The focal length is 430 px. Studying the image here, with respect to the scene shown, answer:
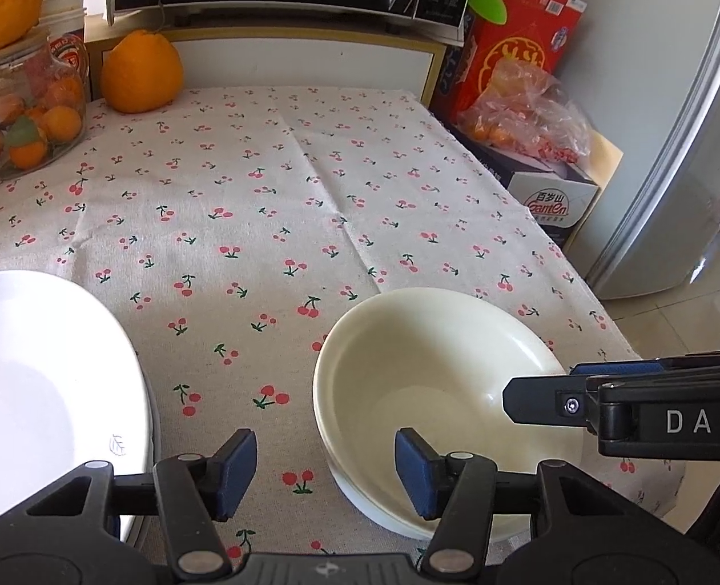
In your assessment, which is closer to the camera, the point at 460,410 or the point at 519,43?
the point at 460,410

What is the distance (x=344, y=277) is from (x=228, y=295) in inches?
2.90

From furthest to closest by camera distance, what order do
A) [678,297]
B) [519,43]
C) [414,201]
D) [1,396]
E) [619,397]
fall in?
[678,297], [519,43], [414,201], [1,396], [619,397]

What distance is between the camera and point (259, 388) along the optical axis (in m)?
0.200

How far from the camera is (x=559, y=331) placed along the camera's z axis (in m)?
0.280

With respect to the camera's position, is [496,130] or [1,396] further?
[496,130]

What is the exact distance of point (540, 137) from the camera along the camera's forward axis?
26.42 inches

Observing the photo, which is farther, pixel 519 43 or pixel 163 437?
pixel 519 43

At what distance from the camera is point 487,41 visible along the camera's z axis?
2.115 ft

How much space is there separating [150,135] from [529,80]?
62.2 cm

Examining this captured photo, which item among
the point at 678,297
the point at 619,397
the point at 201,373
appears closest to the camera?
the point at 619,397

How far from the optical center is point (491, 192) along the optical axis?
1.297ft

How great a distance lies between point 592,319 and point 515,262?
0.254 ft

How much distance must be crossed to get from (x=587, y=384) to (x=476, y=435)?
74 millimetres

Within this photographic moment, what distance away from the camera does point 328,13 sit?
504 mm

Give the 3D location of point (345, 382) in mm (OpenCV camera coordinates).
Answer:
(-6, 34, 161)

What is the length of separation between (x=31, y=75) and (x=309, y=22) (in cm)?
36.8

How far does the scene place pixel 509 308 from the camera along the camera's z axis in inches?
11.26

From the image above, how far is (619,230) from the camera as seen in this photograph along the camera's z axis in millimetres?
730

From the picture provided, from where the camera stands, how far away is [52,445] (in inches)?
5.17

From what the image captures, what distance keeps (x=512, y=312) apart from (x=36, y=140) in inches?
16.31

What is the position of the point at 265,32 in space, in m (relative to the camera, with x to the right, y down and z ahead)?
(-0.112, -0.337, 0.463)

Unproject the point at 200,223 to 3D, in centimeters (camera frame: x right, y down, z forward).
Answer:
(-11.0, -5.0, 28.1)
